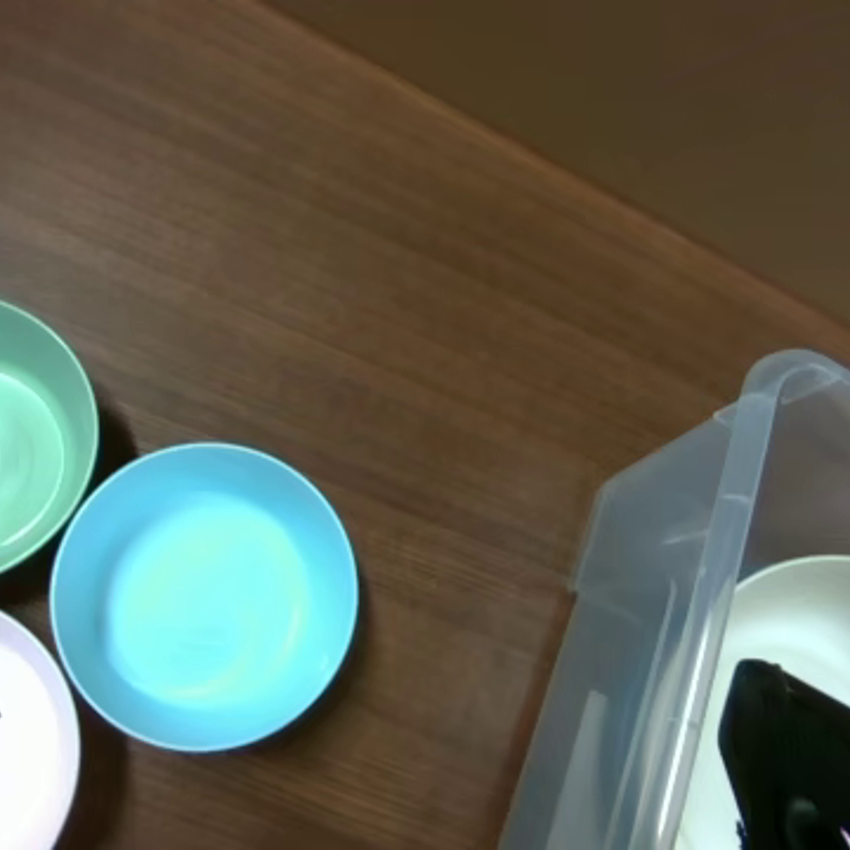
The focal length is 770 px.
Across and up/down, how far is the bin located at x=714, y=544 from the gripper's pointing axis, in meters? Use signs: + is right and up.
(0.126, -0.084)
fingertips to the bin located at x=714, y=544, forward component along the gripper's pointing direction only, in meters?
0.155
